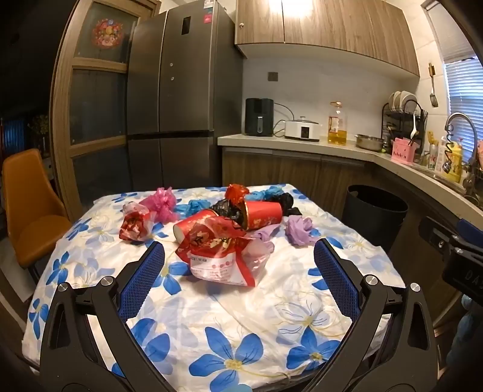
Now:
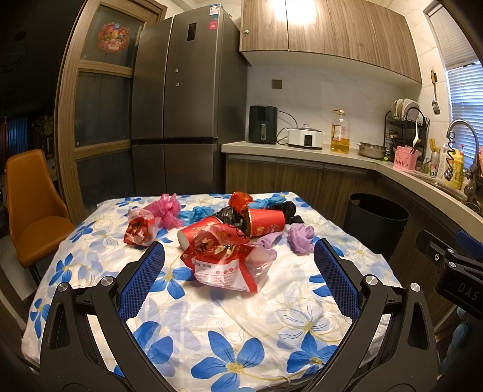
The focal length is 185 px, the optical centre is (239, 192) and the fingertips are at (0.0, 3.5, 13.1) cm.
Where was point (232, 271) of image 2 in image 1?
[228, 265]
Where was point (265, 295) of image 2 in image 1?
[263, 289]
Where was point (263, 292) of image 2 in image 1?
[261, 286]
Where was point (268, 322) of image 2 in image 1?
[267, 317]
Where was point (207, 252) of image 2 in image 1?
[203, 246]
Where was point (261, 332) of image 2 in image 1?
[259, 328]
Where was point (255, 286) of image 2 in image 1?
[252, 280]
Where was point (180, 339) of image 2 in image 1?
[177, 336]
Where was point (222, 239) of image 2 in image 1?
[218, 232]
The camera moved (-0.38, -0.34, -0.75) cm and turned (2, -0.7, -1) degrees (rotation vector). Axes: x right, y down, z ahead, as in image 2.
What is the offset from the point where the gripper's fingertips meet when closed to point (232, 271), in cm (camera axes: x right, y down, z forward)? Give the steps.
Match in image 1: (228, 265)
Lens distortion: small
Corrected for the turn = (228, 265) rotated by (-2, 0.7, 1) degrees = (229, 272)
Parallax in x = 229 - 232 = -3 px, too small to triangulate
Depth: about 25.2 cm
Right of the camera: about -1.1 cm
Down from the camera: about 11.6 cm
From the fingertips = (right, down, depth) - fingertips = (-1.1, 11.6, 25.2) - (0.0, 3.5, 13.1) = (-1.1, 8.1, 12.1) cm
Would closing now pinch that exact spot? no
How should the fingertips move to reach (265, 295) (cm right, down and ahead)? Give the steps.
Match in image 1: (263, 289)
Lens distortion: too large to triangulate
Depth: about 26.8 cm
Right of the camera: about 4.3 cm
Down from the camera: about 17.0 cm
From the fingertips = (right, down, depth) - fingertips = (4.3, 17.0, 26.8) - (0.0, 3.5, 13.1) = (4.3, 13.5, 13.7) cm
Would closing now pinch that exact spot? no
